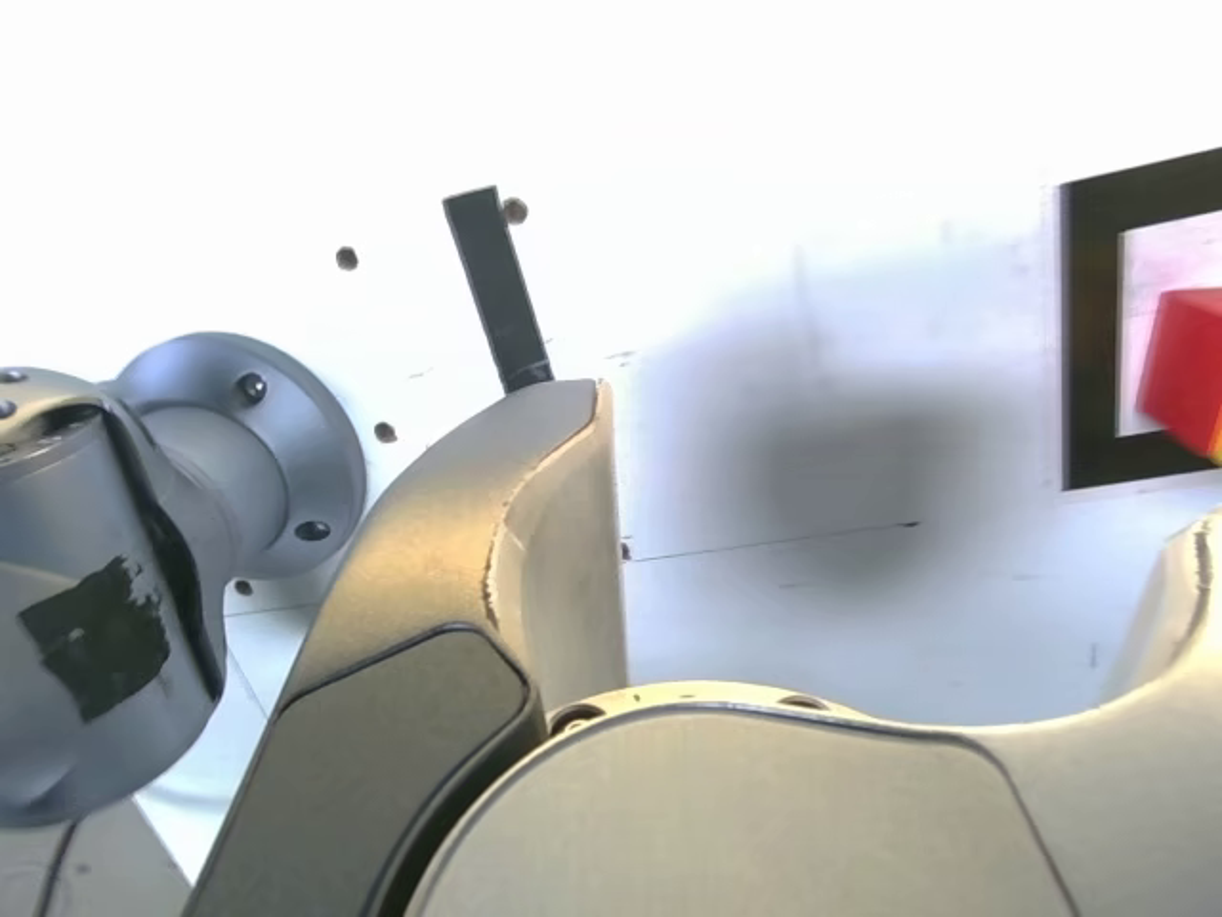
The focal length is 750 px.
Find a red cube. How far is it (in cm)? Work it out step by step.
Position in the image: (1184, 362)
Opposite edges: (1180, 291), (1180, 444)
Size in pixels = 444 - 291 = 153 px
True size: about 4.7 cm
Depth = focal length * true size / size in pixels = 750 * 4.7 / 153 = 23.0 cm
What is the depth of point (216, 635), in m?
0.24
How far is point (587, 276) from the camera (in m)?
0.26
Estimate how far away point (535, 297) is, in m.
0.26
